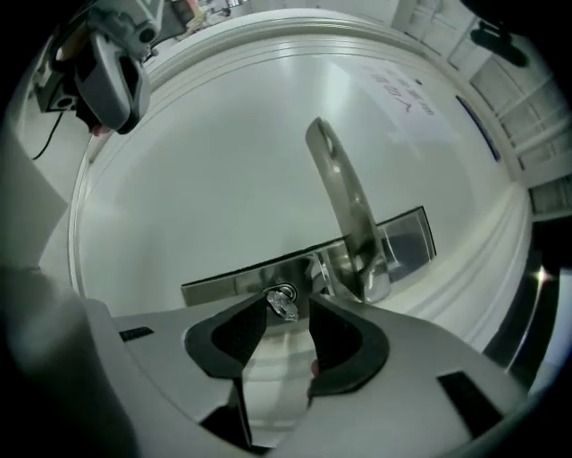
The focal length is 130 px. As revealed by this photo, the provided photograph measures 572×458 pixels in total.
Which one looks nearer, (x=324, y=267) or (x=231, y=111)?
(x=324, y=267)

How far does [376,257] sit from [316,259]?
0.069m

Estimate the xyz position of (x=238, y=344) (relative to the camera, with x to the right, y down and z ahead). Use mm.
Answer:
(-33, 77, 70)

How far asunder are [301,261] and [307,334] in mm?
79

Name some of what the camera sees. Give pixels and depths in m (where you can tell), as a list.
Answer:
- steel lock plate [222, 282]: 0.141 m
- lever handle [347, 200]: 0.082 m
- key [282, 304]

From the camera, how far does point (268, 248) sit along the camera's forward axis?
14.8 cm

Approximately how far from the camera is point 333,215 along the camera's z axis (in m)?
0.147

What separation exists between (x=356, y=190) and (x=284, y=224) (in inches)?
3.46

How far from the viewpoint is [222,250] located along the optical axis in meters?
0.151

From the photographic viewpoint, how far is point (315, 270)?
5.26 inches

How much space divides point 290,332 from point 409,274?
0.156 meters

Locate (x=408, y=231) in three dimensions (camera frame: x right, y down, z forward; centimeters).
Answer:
(14.7, 0.4, 13.2)

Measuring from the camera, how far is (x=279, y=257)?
0.146 metres

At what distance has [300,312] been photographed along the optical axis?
0.128 metres

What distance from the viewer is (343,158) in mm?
80

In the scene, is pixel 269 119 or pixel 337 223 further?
pixel 269 119

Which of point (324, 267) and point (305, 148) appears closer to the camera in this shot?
point (324, 267)

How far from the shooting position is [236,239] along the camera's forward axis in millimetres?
152
